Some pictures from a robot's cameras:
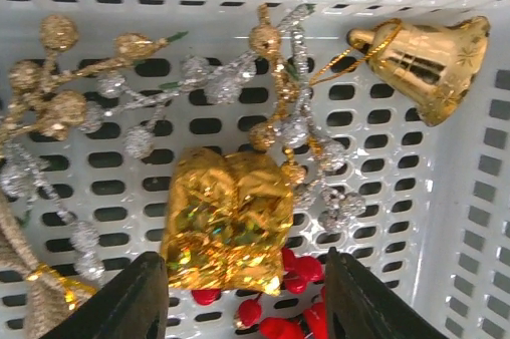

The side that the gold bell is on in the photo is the right.
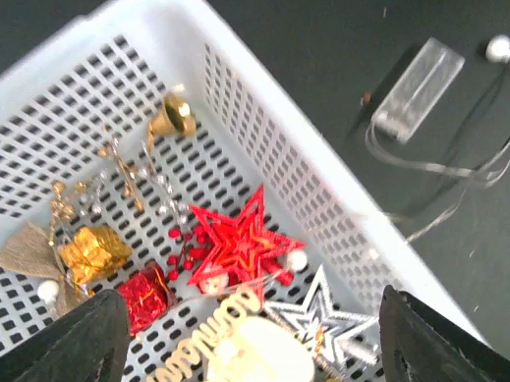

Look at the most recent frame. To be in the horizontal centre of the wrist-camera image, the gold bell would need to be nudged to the right.
